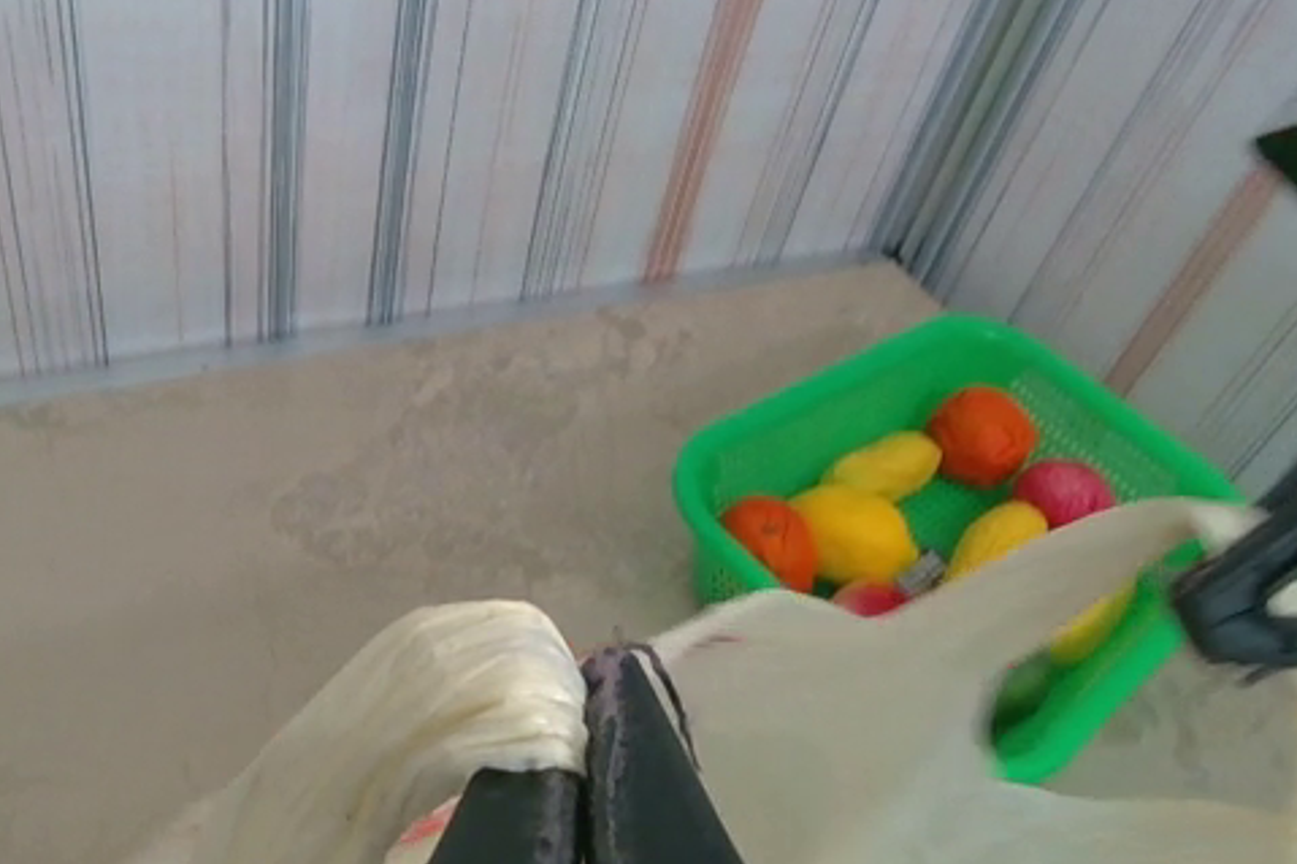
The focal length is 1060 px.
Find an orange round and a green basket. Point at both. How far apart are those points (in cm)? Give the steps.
Orange round: at (775, 534), depth: about 64.7 cm
Green basket: at (775, 445), depth: about 70.8 cm
Difference in the image plane: about 5.0 cm
Depth difference = 70.8 - 64.7 = 6.1 cm
Straight-line distance = sqrt(difference in the image plane^2 + depth difference^2) = sqrt(5.0^2 + 6.1^2) = 7.9 cm
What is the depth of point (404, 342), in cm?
81.9
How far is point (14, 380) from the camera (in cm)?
72.8
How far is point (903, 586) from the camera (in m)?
0.72
